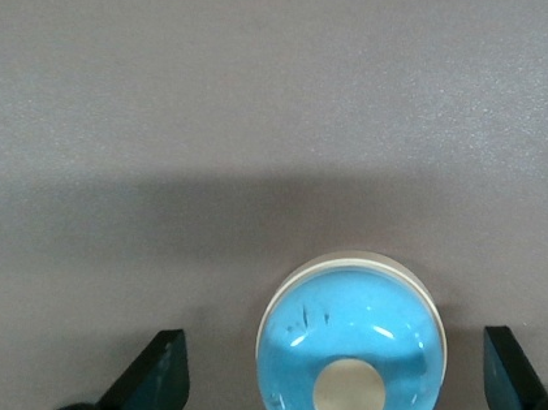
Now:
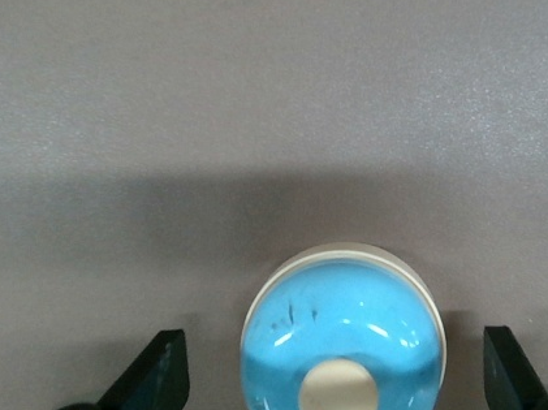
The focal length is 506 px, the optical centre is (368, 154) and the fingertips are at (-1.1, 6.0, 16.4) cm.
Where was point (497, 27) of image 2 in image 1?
[495, 51]
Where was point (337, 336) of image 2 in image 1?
[348, 338]
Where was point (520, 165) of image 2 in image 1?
[515, 180]
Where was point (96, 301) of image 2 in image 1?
[109, 299]
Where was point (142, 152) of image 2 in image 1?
[156, 161]
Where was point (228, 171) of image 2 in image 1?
[242, 182]
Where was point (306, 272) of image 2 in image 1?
[318, 279]
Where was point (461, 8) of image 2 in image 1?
[461, 32]
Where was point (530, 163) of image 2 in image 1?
[525, 177]
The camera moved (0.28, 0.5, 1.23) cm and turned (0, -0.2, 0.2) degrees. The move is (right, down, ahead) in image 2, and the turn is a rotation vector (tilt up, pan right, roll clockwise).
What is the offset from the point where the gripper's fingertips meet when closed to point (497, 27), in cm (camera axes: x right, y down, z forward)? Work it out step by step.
In image 1: (495, 51)
Lens distortion: small
Without the rotation = (495, 51) rotated by (0, 0.2, -0.2) degrees = (497, 50)
Shift in y = 50 - 27 = 23 px
Pixels from centre = 50 - 154 = -104 px
Depth = (focal length * move down - pixels from centre * move ahead) / shift = (506 * 0.5 - (-104) * 1.23) / 23 = (253 - (-127.92)) / 23 = 380.92 / 23 = 16.6 cm
Right of the camera = (x - centre x) * depth / focal length = (497 - 368) * 16.6 / 506 = 4.2 cm
Down from the camera = (y - centre y) * depth / focal length = (27 - 154) * 16.6 / 506 = -4.2 cm
From the fingertips = (right, down, depth) - fingertips = (4.2, -4.2, 16.6) - (-1.1, 6.0, 16.4) = (5.3, -10.2, 0.2) cm
Is that point where the fingertips would close? no
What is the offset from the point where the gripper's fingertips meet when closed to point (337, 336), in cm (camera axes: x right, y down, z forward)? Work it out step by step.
In image 1: (348, 338)
Lens distortion: small
Without the rotation = (348, 338) rotated by (0, 0.2, -0.2) degrees = (350, 338)
Shift in x = 350 - 337 = 13 px
Pixels from centre = 350 - 368 = -18 px
Depth = (focal length * move right - pixels from centre * move ahead) / shift = (506 * 0.28 - (-18) * 1.23) / 13 = (141.68 - (-22.14)) / 13 = 163.82 / 13 = 12.6 cm
Right of the camera = (x - centre x) * depth / focal length = (337 - 368) * 12.6 / 506 = -0.8 cm
Down from the camera = (y - centre y) * depth / focal length = (336 - 154) * 12.6 / 506 = 4.5 cm
From the fingertips = (right, down, depth) - fingertips = (-0.8, 4.5, 12.6) - (-1.1, 6.0, 16.4) = (0.3, -1.5, -3.8) cm
Is that point where the fingertips would close? no
